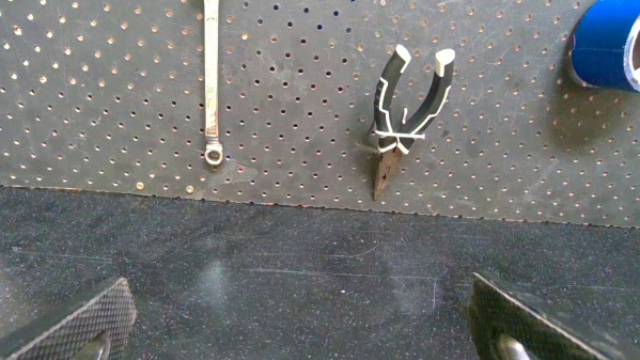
Am I to the right of the wrench @ (214, 131), meaning I should slide left?

Yep

How far past the fingertips, in the pointing direction, is the pliers @ (396, 139)? In cm, please.

22.4

In the gripper frame, what's the up/down move from the current aim to the blue tape roll @ (605, 51)? In cm, please. Count up as positive.

3.4

Operator check: the dark pegboard @ (80, 46) left or right of TCP?

left

In which direction and by how much should the end effector translate sideways to align with the pliers @ (396, 139)? In cm, please. Use signs: + is right.

8.0

How far left/right must the TCP travel to sit in line with the blue tape roll @ (605, 51)? In cm, please. Count right as positive.

24.3

